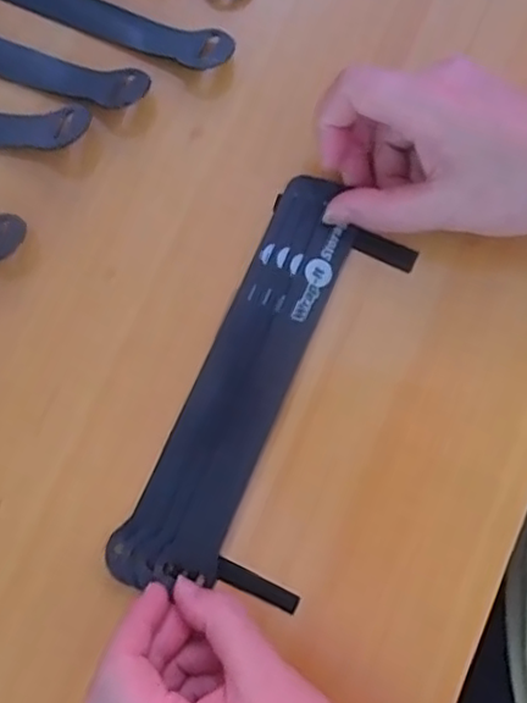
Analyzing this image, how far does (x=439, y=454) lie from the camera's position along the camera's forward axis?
32.7 cm

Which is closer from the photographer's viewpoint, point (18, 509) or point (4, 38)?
point (18, 509)

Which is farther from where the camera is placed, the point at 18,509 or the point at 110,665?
the point at 18,509

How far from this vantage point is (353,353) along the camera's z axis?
0.333 meters

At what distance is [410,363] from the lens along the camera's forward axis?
1.087 feet

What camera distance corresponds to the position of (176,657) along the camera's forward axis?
29.1 centimetres

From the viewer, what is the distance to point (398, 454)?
0.329 meters

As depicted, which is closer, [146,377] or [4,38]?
[146,377]

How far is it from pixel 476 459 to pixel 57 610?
197mm

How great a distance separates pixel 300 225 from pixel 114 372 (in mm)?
111

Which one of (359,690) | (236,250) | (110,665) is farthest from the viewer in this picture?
(236,250)

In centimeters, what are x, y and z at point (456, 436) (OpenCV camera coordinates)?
(8.8, 3.8, 32.7)

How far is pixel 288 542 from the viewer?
1.044 ft

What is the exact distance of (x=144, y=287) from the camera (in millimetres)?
327

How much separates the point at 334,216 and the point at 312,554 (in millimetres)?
152

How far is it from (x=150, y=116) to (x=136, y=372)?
0.420 ft

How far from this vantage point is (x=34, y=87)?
1.132ft

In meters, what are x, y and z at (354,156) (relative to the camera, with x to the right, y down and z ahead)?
(0.041, -0.089, 0.318)

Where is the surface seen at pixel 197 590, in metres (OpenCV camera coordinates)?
(-0.028, 0.099, 0.296)

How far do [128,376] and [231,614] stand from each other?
0.109 metres

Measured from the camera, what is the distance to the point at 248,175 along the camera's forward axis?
0.336 meters

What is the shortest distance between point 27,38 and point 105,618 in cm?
28.4

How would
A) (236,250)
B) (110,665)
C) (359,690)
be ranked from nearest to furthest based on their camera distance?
(110,665)
(359,690)
(236,250)
